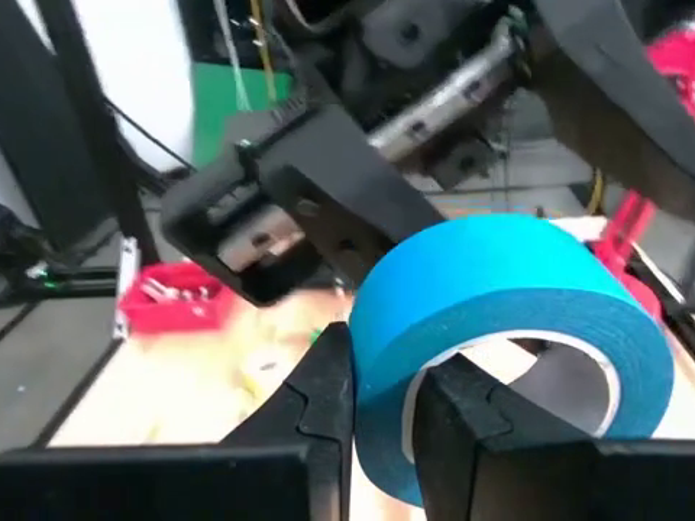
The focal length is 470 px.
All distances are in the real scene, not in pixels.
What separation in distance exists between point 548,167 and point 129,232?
3.137m

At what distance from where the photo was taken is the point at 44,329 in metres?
2.239

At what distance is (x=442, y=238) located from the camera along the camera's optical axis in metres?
0.098

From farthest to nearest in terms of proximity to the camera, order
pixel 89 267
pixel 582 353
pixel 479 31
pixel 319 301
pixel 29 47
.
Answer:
1. pixel 29 47
2. pixel 89 267
3. pixel 319 301
4. pixel 479 31
5. pixel 582 353

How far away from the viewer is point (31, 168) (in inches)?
101.32

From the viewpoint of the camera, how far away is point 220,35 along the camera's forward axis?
340.4 cm

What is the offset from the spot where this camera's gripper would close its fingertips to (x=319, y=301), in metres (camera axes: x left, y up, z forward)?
(0.051, -0.043, 0.592)

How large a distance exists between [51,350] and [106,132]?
1.870 meters

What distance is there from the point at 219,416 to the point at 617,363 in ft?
1.665

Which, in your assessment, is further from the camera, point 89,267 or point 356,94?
point 89,267

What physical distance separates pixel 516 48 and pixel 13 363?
98.03 inches

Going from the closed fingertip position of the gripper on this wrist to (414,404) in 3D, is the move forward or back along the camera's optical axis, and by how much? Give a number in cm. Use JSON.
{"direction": "back", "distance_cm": 2.2}

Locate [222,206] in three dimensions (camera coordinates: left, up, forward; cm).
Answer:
(3.9, 1.7, 14.5)

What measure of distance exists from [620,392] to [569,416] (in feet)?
0.047

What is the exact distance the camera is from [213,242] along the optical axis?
149 millimetres

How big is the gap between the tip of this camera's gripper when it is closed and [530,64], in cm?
8.9

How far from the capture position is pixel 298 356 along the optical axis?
1.975 feet

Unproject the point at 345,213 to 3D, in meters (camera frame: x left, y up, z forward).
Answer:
(0.001, 0.012, 0.124)

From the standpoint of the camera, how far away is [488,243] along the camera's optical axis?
0.304 ft

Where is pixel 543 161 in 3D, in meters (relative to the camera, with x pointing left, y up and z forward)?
(-1.403, 0.710, 3.368)

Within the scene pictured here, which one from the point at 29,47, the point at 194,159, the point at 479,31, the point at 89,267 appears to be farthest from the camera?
the point at 194,159

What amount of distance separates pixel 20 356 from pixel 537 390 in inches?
99.33

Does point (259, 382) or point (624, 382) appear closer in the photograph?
point (624, 382)

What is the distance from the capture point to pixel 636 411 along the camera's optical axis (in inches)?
3.79

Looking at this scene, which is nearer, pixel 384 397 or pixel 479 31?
pixel 384 397

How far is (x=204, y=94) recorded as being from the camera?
11.351 feet

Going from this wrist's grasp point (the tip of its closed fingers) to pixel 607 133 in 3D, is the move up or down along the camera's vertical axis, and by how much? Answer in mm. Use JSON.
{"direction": "up", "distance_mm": 49}
